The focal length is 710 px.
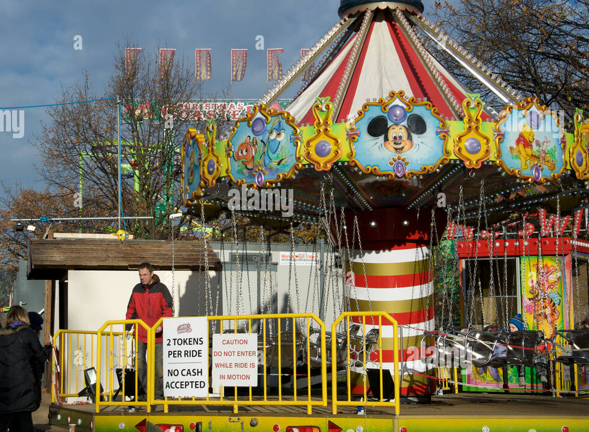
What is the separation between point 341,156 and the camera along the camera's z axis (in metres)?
8.10

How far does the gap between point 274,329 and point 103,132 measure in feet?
50.0

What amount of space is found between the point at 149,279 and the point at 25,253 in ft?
91.6

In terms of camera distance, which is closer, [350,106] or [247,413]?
[247,413]

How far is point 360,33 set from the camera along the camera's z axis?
33.9 ft

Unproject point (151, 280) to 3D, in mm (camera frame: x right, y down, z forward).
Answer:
(-1799, 806, 8778)

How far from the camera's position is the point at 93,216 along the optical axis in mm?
29642

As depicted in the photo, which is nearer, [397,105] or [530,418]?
[530,418]

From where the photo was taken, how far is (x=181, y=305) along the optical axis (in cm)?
1536

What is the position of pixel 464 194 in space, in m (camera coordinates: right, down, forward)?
(2.56, -0.33, 10.79)

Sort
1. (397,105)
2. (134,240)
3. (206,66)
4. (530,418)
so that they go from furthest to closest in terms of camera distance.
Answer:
(206,66)
(134,240)
(397,105)
(530,418)

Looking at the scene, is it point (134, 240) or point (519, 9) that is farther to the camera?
point (519, 9)

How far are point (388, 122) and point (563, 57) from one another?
12275 millimetres

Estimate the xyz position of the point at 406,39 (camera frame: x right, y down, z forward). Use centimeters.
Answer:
(162, -257, 1040)

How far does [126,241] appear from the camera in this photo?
1526cm

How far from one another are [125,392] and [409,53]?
19.9 ft

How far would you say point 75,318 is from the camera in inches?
556

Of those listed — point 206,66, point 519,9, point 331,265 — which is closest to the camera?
point 331,265

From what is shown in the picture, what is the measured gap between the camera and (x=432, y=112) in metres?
8.13

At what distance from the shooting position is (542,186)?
32.9 ft

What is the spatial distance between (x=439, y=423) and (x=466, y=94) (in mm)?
4095

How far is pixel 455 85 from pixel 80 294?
8479 mm

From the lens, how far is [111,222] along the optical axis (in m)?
30.2
